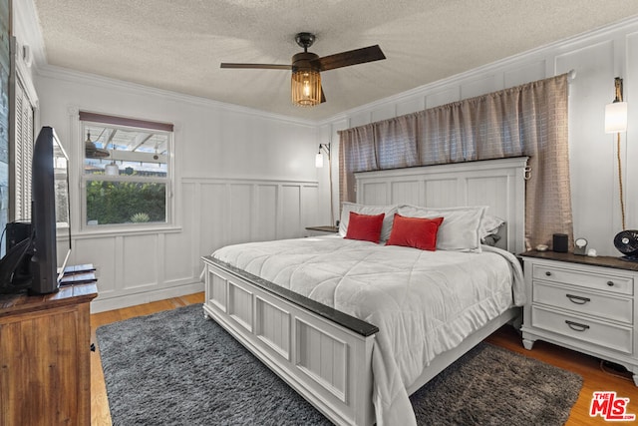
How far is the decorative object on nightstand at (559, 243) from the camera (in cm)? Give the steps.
Endpoints: (560, 233), (560, 253)
Actual span ≈ 16.6 cm
Apparent span = 253 − 233 = 20 px
Focal length ≈ 310 px
Distance from the camera = focal length × actual span / apparent span = 310 × 16.6 / 20 = 257.3 cm
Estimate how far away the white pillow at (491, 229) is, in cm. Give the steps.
Endpoints: (484, 214), (484, 240)
Actual span ≈ 24.8 cm
Apparent span = 240 − 214 = 26 px
Distance from the camera = focal length × actual span / apparent span = 310 × 24.8 / 26 = 295.7 cm
